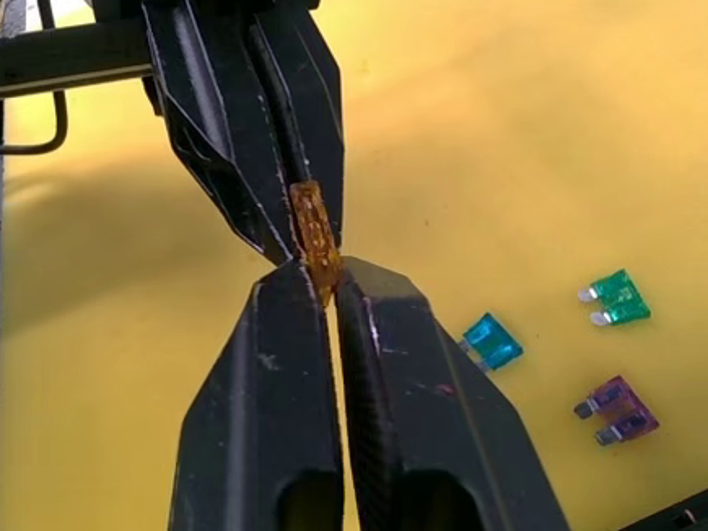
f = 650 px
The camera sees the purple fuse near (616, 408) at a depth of 0.199 metres.
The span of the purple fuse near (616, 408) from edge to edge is 0.017 metres.
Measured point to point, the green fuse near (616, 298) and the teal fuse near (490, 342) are 0.046 metres apart.
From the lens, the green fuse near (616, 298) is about 0.221 metres away.
